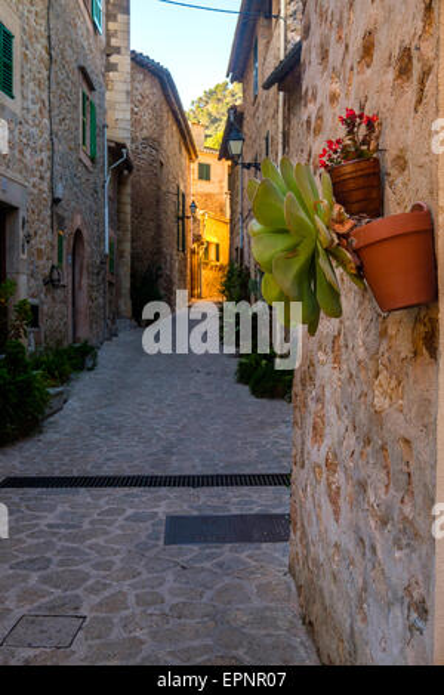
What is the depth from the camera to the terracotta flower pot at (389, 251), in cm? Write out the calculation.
Opposite edges: (386, 216), (419, 306)
Physical size across the line of sight ~ 22.2 cm
Apparent size = sqrt((419 - 386)**2 + (306 - 216)**2) = 96 px
Focal length ~ 610 px
Depth = focal length * physical size / apparent size = 610 * 22.2 / 96 = 141.1 cm
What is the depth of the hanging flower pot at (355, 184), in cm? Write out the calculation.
Opposite edges: (371, 157), (371, 218)
Physical size across the line of sight ~ 18.6 cm
Apparent size = 218 - 157 = 61 px
Depth = focal length * physical size / apparent size = 610 * 18.6 / 61 = 186.0 cm
